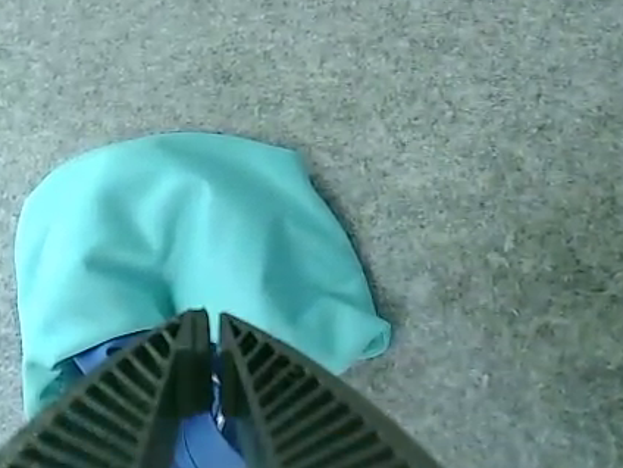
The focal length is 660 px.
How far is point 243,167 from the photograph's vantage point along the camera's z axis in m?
0.327

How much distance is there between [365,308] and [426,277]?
0.038 metres

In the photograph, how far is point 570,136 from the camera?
1.152 feet

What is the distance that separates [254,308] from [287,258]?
0.109ft

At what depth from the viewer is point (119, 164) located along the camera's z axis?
0.306 metres

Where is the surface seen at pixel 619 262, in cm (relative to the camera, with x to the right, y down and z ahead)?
(14.4, 1.3, 32.9)

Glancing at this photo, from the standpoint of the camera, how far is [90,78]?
0.405 m

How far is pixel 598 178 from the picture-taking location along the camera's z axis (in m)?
0.342

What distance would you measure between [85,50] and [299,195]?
189mm

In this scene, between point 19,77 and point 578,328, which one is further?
point 19,77

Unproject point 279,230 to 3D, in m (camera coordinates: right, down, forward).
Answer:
(-0.015, -0.002, 0.309)

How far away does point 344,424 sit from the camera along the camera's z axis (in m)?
0.096

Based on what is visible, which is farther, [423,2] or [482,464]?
[423,2]

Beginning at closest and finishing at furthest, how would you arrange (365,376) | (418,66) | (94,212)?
(94,212) < (365,376) < (418,66)

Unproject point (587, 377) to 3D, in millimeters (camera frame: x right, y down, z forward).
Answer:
(123, 64, 316)

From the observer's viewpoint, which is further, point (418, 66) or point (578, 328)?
point (418, 66)

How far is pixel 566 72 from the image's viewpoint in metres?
0.362

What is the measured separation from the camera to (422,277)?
1.112 ft

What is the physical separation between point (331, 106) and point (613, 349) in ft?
0.607

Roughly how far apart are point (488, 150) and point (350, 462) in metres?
0.289

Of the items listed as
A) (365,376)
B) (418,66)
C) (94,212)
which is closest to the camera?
(94,212)

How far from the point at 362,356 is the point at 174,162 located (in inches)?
5.06

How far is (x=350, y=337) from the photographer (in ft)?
1.009
